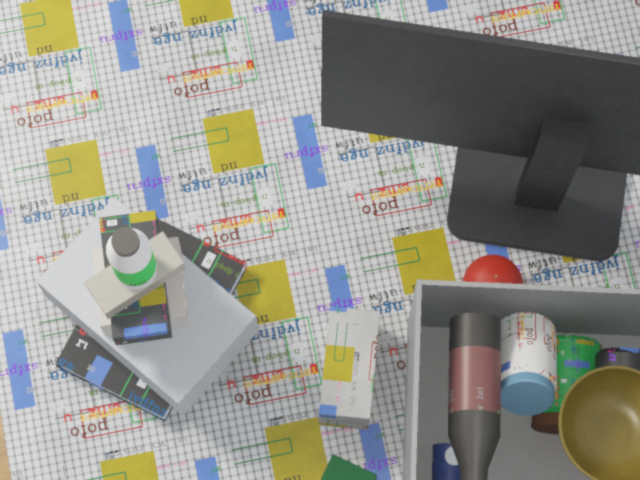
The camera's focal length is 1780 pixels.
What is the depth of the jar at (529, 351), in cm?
210.8
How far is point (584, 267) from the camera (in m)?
2.265
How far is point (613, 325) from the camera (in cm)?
218.8
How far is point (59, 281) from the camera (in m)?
2.139
